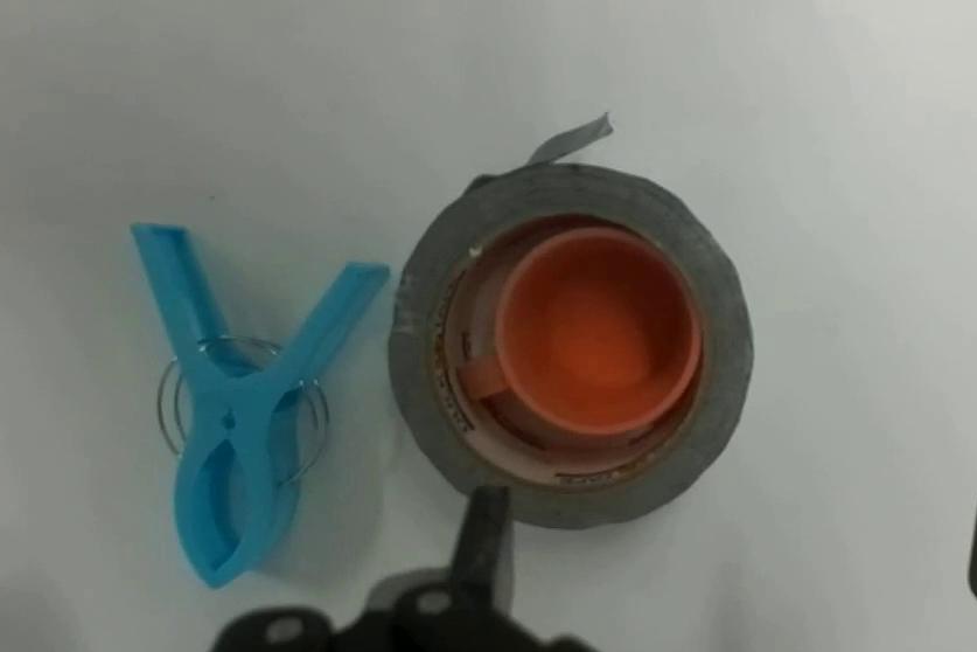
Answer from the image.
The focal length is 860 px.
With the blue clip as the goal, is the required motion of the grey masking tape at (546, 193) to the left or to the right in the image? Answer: left
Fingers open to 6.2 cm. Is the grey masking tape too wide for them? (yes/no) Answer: Yes.
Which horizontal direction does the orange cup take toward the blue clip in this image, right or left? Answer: left
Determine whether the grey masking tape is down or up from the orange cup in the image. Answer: up
